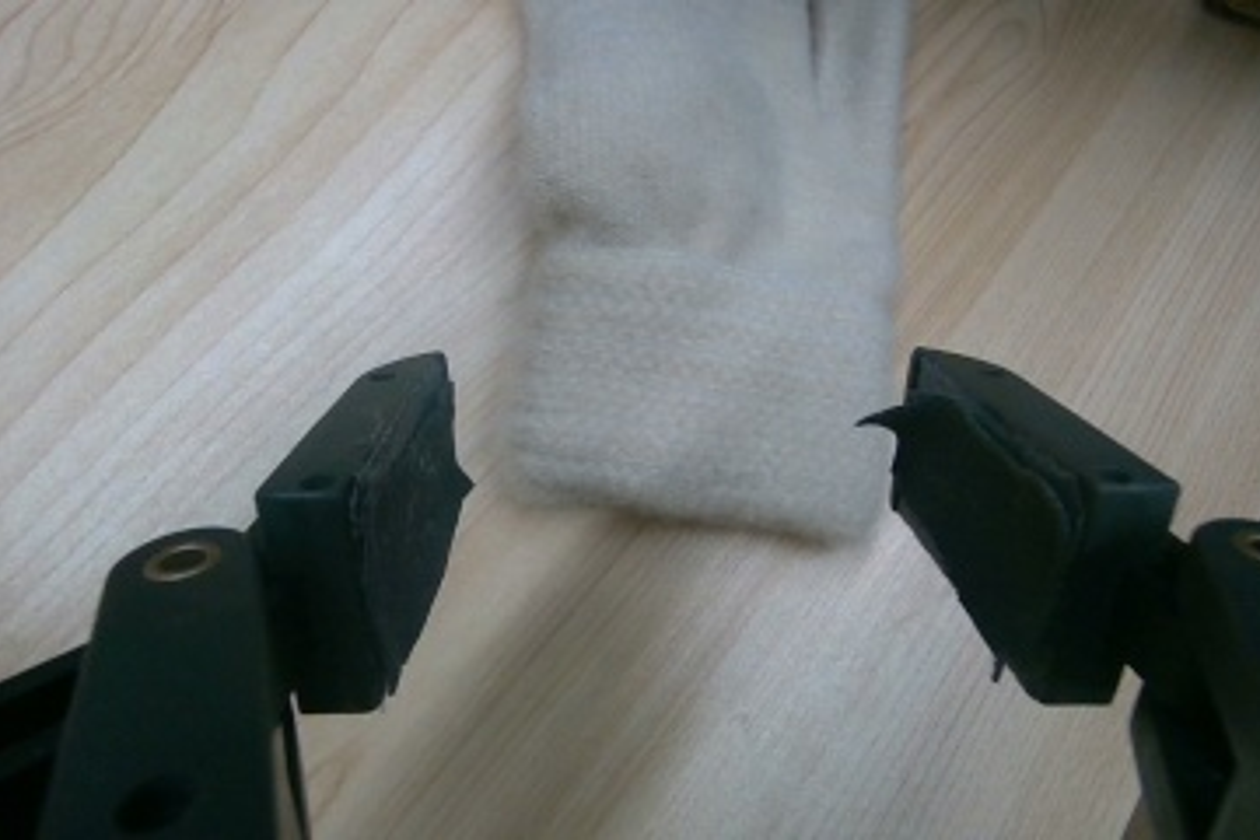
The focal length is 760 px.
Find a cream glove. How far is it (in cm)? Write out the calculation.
Position in the image: (712, 110)
Edges: (535, 260), (899, 272)
Span in the image = √((899 - 535)² + (272 - 260)²) = 364 px
Real span ≈ 8.7 cm
Distance = focal length × real span / span in the image = 760 × 8.7 / 364 = 18.2 cm
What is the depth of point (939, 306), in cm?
18.0
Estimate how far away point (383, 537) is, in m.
0.077
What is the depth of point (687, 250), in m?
0.172
